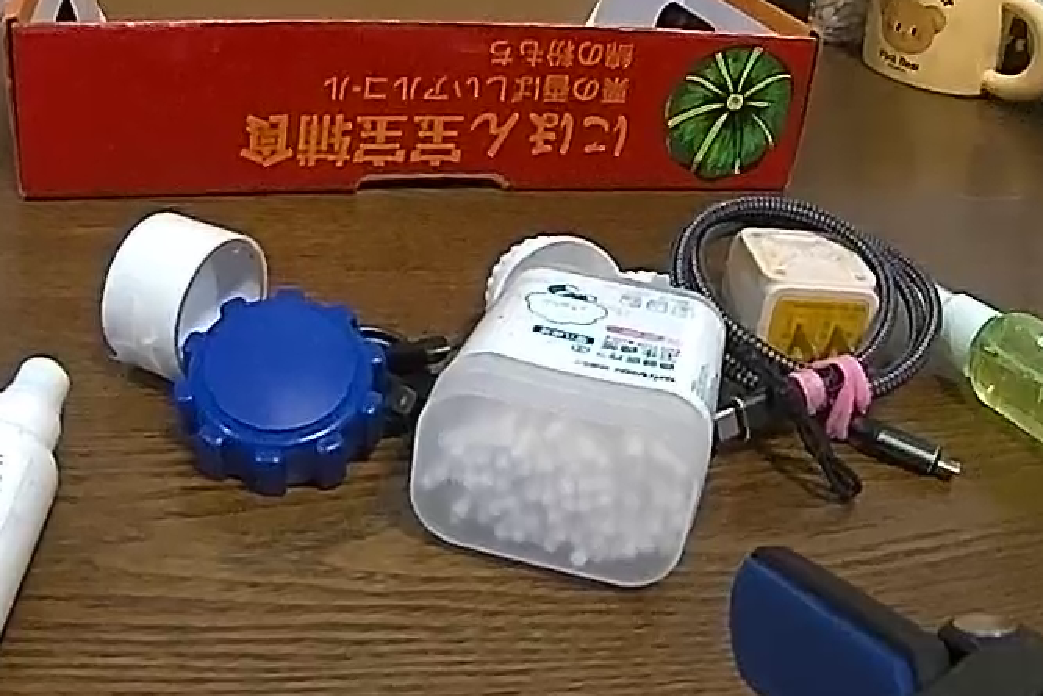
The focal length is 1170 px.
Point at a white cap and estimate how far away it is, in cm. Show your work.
Pixel: (179, 291)
Opposite edges: (107, 346), (231, 230)
Apparent span = √((231 − 107)² + (346 − 230)²) = 170 px
Physical span ≈ 4.7 cm
Depth = focal length × physical span ÷ apparent span = 1170 × 4.7 ÷ 170 = 32.3 cm
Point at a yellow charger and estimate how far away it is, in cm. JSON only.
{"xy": [817, 315], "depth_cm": 33.8}
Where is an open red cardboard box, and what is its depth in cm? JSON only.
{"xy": [410, 135], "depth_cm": 45.2}
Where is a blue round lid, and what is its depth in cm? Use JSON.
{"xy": [288, 388], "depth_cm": 28.5}
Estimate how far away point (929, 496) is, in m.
0.294
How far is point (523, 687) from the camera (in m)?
0.232
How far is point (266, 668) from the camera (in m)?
0.234
